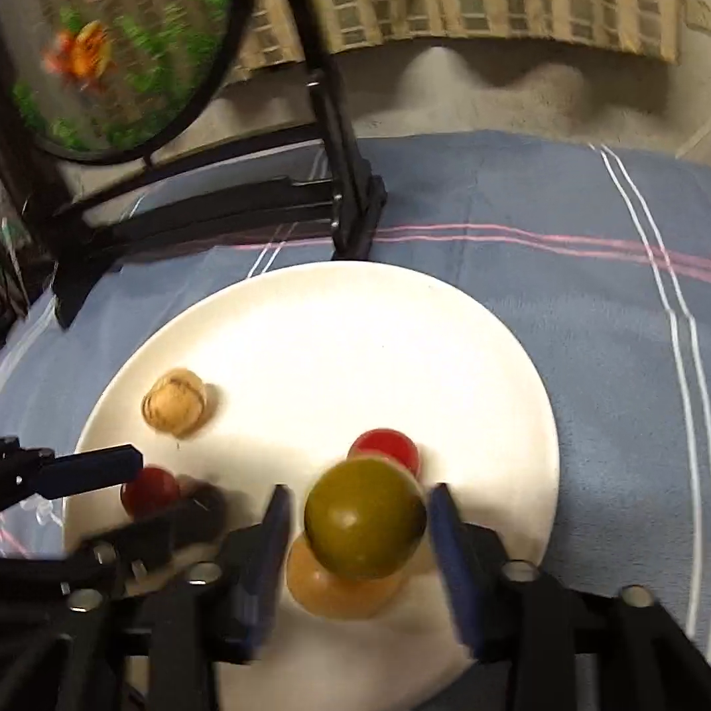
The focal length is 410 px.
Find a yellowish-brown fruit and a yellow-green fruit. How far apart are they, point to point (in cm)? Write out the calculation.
Yellowish-brown fruit: at (325, 595), depth ≈ 13.5 cm
Yellow-green fruit: at (365, 514), depth ≈ 9.9 cm
Difference across the image ≈ 4.6 cm
Depth difference = 13.5 - 9.9 = 3.6 cm
Straight-line distance = √(difference across the image² + depth difference²) = √(4.6² + 3.6²) = 5.8 cm
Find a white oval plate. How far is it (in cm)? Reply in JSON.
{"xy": [310, 355], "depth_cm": 23.7}
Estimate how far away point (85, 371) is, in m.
0.298
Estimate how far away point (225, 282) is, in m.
0.321
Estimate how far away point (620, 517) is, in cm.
14.5
